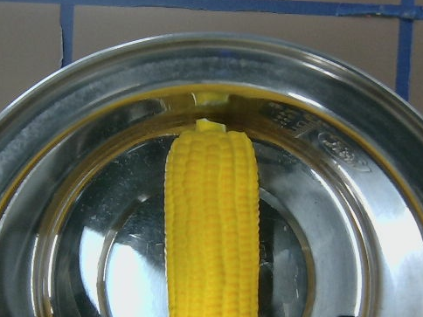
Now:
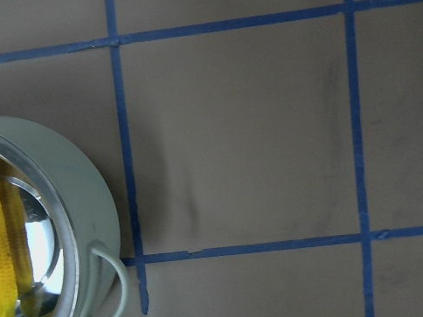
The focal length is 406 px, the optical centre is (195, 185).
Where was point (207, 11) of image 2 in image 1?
out of view
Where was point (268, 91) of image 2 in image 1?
out of view
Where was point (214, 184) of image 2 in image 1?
out of view
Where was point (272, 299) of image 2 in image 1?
out of view
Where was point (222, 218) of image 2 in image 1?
out of view
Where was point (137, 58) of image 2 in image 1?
out of view
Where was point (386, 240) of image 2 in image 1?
out of view
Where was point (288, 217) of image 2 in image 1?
out of view
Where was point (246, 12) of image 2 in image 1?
out of view
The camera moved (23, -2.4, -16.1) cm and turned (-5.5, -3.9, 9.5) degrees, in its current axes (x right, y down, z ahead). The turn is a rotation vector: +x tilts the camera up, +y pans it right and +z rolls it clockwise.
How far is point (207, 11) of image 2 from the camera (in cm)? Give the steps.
In image 1: out of view, so can't triangulate
Estimated depth ≈ 41.4 cm
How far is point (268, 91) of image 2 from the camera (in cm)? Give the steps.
In image 1: out of view, so can't triangulate
Estimated depth ≈ 42.0 cm
